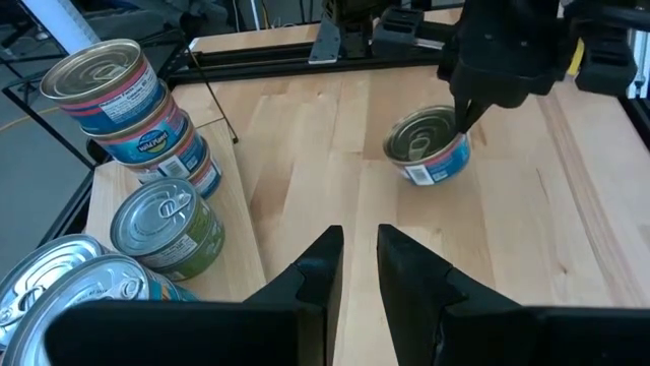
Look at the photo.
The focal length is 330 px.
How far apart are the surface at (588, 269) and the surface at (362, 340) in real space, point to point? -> 22.2cm
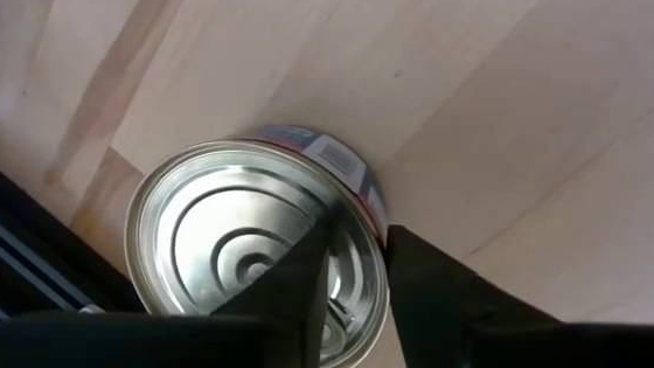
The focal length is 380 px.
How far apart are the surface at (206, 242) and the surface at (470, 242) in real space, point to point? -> 9.1cm
